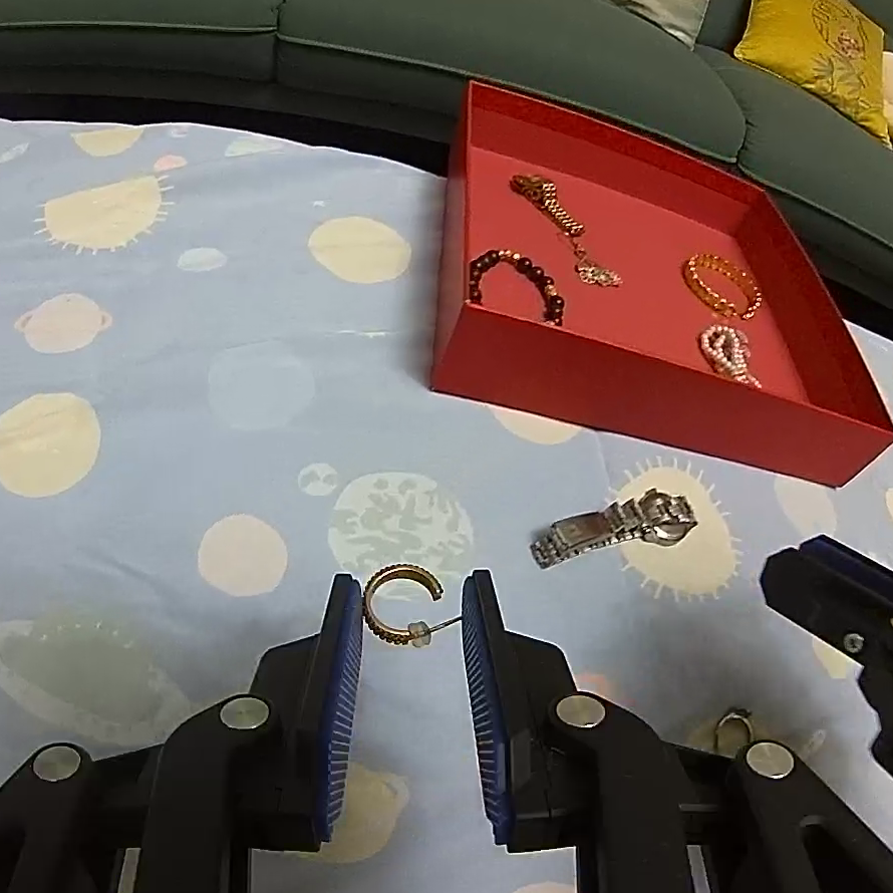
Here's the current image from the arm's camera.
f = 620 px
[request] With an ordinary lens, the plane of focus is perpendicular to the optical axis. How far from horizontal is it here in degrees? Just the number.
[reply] 38
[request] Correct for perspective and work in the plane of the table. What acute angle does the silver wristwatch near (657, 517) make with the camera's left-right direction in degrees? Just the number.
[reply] 15
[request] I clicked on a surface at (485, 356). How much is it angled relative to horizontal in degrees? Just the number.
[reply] 89
